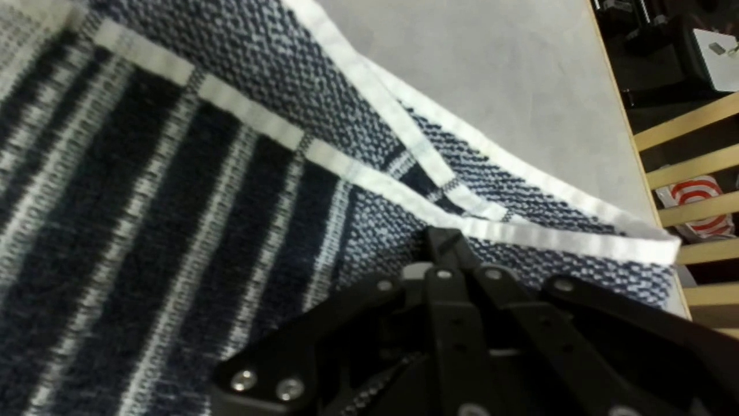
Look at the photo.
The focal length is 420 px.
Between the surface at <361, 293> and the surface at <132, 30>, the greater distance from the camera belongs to the surface at <132, 30>.
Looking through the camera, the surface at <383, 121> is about 16 centimeters away.
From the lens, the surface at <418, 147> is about 17 centimeters away.
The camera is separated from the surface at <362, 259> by 16 centimeters.
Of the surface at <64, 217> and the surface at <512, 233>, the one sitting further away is the surface at <512, 233>.
